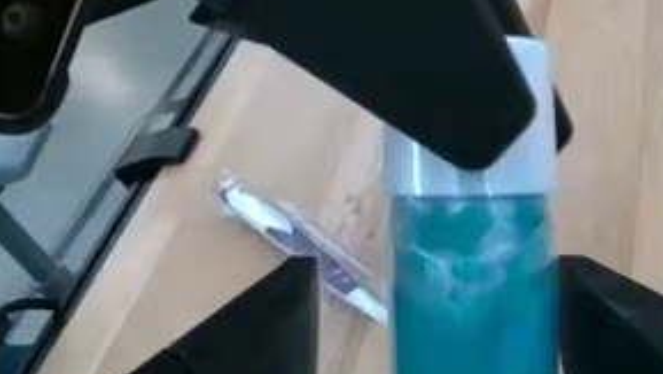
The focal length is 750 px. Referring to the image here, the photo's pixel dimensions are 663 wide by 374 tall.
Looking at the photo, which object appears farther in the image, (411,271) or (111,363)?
(111,363)

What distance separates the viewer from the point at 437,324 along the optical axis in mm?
91

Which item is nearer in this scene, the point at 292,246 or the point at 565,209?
the point at 565,209

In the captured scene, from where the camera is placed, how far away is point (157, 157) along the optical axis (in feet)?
1.46

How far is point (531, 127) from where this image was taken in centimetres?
9.3

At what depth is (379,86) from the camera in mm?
87

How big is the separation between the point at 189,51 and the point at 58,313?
10.01 inches

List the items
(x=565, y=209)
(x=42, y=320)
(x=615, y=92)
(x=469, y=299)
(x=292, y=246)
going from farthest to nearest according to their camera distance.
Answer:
(x=42, y=320), (x=292, y=246), (x=615, y=92), (x=565, y=209), (x=469, y=299)

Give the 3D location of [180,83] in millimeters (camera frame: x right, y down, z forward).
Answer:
(-104, -71, 514)

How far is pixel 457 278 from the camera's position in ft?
0.29

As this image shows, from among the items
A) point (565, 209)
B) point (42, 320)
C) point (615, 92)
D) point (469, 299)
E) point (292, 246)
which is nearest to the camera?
point (469, 299)

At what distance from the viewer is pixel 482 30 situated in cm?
8.4

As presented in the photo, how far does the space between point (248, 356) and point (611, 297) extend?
44mm

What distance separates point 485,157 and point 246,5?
34 millimetres

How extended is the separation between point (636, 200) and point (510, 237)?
0.581 ft

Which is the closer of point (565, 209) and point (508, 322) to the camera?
point (508, 322)

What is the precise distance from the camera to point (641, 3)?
0.32 meters

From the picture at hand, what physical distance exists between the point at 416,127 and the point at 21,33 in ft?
0.30

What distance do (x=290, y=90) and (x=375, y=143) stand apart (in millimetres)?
99

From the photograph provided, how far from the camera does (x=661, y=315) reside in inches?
3.22

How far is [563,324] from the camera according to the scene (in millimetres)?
100

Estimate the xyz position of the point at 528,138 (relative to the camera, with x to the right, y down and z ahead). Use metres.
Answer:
(0.025, -0.006, 0.092)

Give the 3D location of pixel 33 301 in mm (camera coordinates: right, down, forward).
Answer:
(-155, 60, 397)
